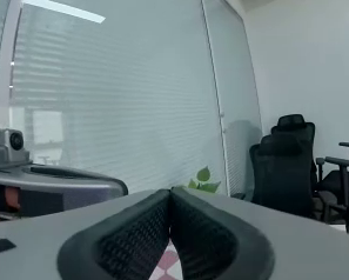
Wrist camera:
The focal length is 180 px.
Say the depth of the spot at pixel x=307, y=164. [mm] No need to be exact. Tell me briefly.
Roughly 1200 millimeters from the viewpoint.

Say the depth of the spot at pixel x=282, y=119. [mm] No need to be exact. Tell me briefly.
Roughly 1931 millimeters from the viewpoint.

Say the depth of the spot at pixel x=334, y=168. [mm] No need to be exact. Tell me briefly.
Roughly 1714 millimeters from the viewpoint.

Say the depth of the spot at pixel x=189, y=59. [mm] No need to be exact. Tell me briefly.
Roughly 906 millimeters from the viewpoint.

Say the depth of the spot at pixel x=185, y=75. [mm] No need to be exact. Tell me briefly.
Roughly 875 millimeters from the viewpoint.

